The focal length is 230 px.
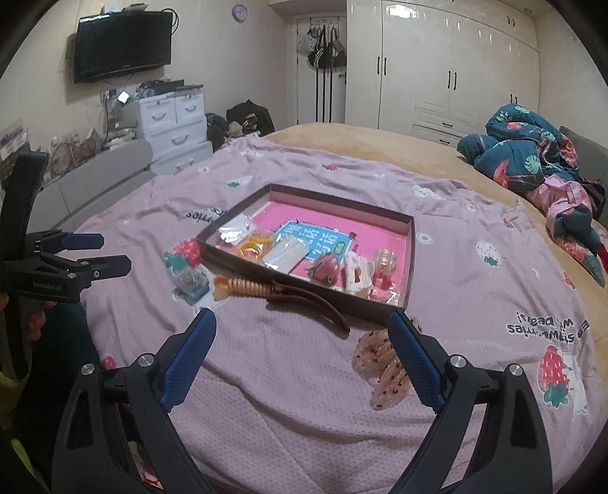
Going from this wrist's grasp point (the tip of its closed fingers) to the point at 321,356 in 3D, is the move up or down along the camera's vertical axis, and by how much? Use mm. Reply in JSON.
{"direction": "down", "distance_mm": 74}

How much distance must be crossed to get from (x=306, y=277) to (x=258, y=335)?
0.108 m

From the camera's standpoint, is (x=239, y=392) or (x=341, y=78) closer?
(x=239, y=392)

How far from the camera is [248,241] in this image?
35.9cm

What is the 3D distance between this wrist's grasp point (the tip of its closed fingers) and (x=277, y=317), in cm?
14.2

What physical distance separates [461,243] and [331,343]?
0.324m

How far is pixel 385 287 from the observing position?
304 mm

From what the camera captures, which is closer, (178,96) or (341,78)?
(178,96)

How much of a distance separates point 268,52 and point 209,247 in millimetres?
3130

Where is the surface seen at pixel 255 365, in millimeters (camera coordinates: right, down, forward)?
(-47, 117, 212)

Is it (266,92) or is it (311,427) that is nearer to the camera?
(311,427)

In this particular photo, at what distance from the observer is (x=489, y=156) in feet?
2.728

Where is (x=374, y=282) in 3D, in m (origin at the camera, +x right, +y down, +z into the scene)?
(0.101, 0.045, 0.311)

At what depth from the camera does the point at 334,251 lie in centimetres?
36.3

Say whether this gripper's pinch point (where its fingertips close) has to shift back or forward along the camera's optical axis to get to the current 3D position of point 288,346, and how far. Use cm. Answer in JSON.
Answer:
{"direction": "forward", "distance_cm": 10.3}

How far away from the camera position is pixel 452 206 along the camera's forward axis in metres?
0.499

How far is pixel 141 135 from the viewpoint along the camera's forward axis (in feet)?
3.323

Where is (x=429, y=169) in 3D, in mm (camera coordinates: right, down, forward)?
(505, -317, 785)

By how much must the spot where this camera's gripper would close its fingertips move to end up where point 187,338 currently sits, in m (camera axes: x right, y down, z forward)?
(-0.049, 0.000, -0.045)

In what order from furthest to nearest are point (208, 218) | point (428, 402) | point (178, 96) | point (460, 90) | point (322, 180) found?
point (460, 90) > point (178, 96) > point (322, 180) > point (208, 218) > point (428, 402)

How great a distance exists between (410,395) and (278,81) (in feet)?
11.385

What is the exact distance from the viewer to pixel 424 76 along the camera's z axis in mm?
1722

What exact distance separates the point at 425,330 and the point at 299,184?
425 mm

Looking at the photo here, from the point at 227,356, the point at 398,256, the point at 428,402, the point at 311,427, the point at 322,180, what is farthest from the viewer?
the point at 322,180

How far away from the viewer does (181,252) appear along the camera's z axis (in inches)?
13.66

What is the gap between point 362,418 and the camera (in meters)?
0.164

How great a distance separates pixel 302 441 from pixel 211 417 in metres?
0.087
